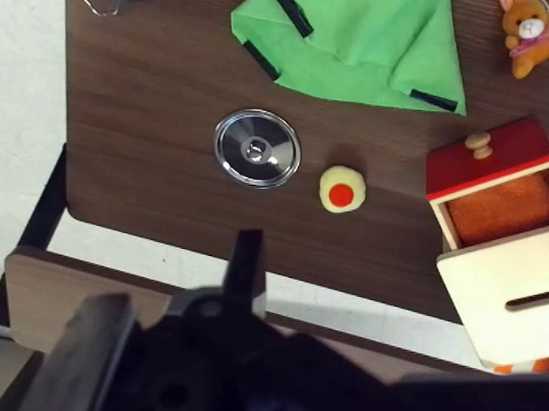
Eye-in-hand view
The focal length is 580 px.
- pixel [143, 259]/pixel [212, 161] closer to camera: pixel [212, 161]
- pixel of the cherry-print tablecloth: cherry-print tablecloth not found
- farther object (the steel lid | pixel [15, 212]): pixel [15, 212]
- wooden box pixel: [520, 286]
